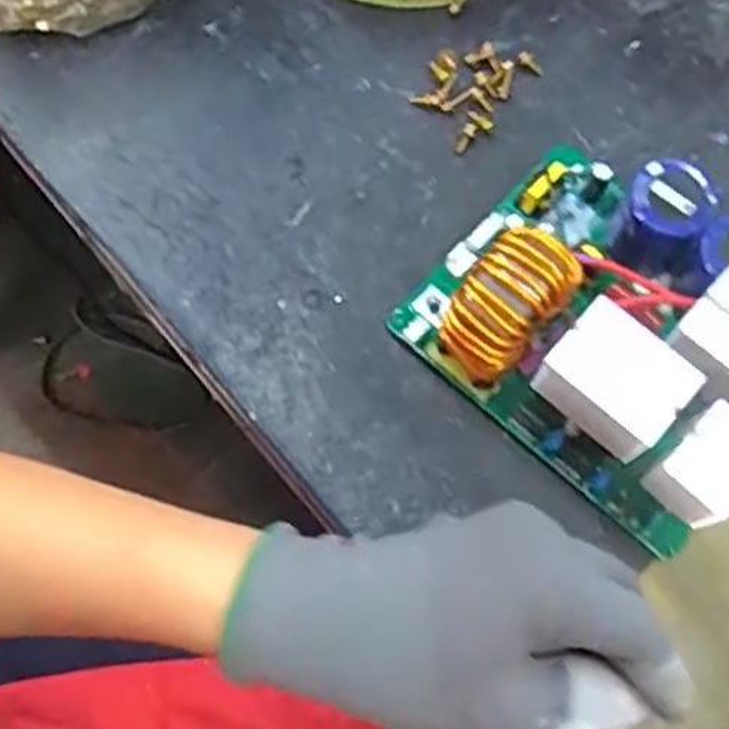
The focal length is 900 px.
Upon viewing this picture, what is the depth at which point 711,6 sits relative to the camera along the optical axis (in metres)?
0.448

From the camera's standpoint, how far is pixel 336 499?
1.188ft

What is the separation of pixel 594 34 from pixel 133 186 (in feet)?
0.758

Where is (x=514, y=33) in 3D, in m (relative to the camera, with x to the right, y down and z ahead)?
(0.072, -0.159, 0.439)

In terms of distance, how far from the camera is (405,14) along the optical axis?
0.446 meters

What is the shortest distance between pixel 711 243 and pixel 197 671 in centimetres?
32.2

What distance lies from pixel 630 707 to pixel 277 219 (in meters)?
0.246

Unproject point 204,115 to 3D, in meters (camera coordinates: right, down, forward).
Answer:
(-0.073, -0.114, 0.425)

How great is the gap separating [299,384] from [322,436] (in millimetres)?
25

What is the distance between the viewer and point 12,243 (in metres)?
1.204

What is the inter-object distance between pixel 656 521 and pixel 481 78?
0.217 m

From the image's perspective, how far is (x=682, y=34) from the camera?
0.442m

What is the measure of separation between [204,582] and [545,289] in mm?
158

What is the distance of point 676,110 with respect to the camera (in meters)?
0.427

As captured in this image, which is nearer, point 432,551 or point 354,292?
point 432,551

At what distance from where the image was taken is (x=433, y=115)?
422 mm

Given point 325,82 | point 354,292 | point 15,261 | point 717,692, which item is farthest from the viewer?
point 15,261

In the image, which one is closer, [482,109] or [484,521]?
[484,521]

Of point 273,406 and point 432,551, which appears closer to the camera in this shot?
point 432,551

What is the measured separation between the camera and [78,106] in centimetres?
43.0

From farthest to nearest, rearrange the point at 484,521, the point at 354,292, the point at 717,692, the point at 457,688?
the point at 354,292 > the point at 717,692 > the point at 484,521 > the point at 457,688

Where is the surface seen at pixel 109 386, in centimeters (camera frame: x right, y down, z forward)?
(-32.7, 2.9, 118.5)

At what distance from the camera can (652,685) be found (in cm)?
27.9
